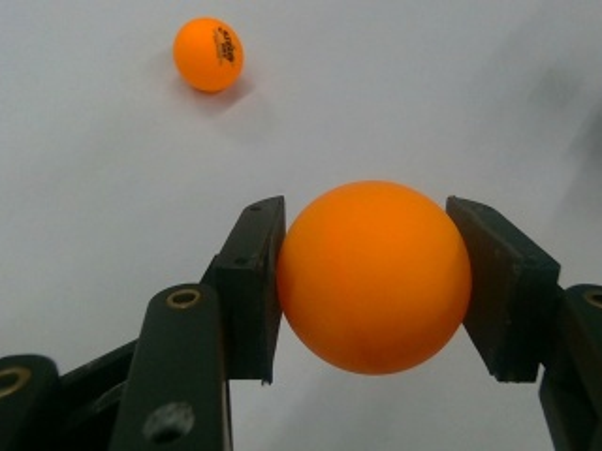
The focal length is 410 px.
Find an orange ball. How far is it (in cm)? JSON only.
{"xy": [375, 264], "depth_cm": 7.7}
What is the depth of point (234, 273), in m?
0.074
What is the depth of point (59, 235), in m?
0.201
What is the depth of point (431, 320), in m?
0.079
